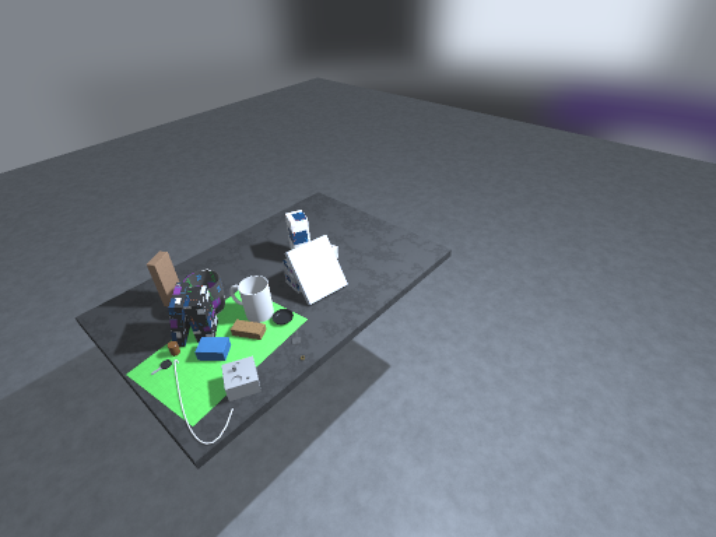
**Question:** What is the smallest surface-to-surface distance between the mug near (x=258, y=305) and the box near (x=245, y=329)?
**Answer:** Approx. 17 mm

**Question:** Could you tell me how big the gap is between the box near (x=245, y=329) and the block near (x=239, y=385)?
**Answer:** Approx. 83 mm

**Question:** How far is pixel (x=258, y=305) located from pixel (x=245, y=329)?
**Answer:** Approx. 65 mm

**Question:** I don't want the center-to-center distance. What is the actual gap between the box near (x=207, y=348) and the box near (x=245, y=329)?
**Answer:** Approx. 30 mm

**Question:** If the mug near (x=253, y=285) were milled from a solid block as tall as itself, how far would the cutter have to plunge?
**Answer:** Approx. 93 mm

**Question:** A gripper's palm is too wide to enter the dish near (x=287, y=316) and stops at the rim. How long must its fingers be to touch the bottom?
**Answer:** Approx. 10 mm

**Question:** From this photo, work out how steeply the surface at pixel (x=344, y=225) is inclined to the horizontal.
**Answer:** Approx. 0 deg

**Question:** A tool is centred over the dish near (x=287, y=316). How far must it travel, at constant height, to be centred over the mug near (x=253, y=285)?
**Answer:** Approx. 71 mm

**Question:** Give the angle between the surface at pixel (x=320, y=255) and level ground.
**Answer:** Approx. 55 deg

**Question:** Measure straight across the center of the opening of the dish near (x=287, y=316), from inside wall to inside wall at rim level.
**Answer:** Approx. 51 mm

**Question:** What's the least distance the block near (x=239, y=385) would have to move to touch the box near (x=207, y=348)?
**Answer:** Approx. 46 mm

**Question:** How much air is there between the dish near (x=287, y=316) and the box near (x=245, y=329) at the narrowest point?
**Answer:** Approx. 24 mm

